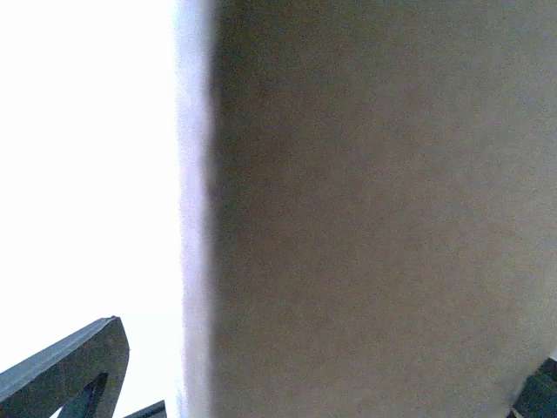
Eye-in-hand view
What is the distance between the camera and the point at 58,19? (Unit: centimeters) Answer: 26.0
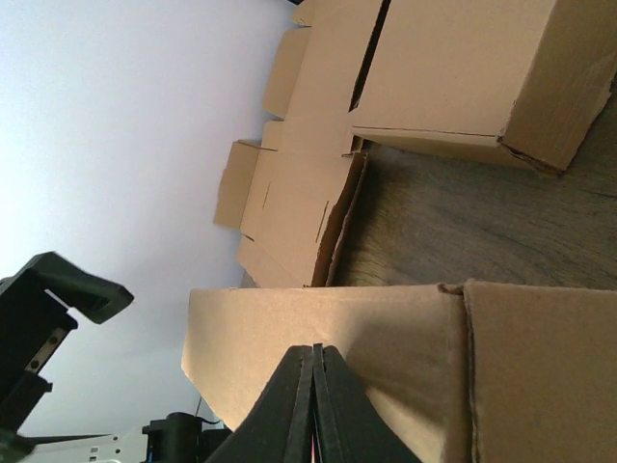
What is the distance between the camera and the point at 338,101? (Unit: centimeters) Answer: 53.5
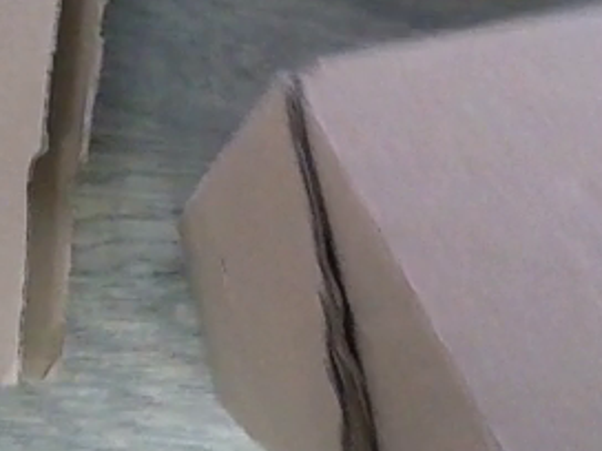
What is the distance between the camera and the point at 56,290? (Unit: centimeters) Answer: 23.4
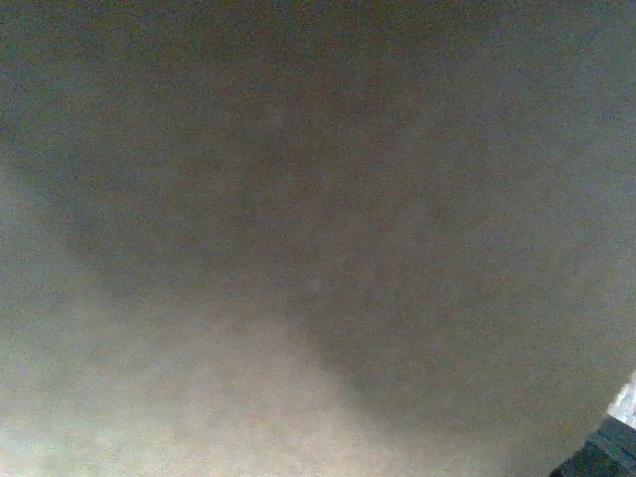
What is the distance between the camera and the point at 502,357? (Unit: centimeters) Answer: 3.8
